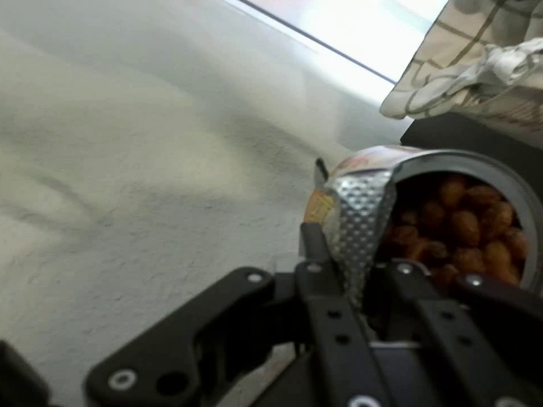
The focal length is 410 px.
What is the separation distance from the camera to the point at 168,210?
27.2 cm

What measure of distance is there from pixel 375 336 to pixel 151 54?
0.424 m

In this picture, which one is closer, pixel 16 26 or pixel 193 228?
pixel 193 228

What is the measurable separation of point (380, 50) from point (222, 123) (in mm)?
727

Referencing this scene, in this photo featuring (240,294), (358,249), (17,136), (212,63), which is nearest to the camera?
(240,294)

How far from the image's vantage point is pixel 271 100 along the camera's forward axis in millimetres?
535

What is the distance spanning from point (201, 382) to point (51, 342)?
0.116 meters

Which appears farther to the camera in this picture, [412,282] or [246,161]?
[246,161]

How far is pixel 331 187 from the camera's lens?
0.499 feet

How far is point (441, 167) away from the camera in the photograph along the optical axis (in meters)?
0.163

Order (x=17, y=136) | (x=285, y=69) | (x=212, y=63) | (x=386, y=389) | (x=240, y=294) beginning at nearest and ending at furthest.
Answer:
(x=386, y=389), (x=240, y=294), (x=17, y=136), (x=212, y=63), (x=285, y=69)

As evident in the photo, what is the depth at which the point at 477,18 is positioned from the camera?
1.156 feet

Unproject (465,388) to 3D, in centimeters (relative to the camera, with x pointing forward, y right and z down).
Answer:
(7.5, 3.5, 3.3)

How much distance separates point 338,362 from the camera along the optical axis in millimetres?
80

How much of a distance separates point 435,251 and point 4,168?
0.231 m

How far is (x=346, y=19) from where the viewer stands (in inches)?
38.01

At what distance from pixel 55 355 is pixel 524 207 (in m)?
0.198

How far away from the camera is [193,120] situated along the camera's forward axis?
386 mm

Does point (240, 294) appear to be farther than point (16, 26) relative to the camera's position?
No

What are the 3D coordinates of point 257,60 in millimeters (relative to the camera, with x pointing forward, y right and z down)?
(646, -22, -222)

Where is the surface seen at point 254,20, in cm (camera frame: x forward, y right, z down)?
(86.1, -3.5, -38.1)

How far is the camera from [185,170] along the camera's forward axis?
0.316 meters

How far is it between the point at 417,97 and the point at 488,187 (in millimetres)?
174
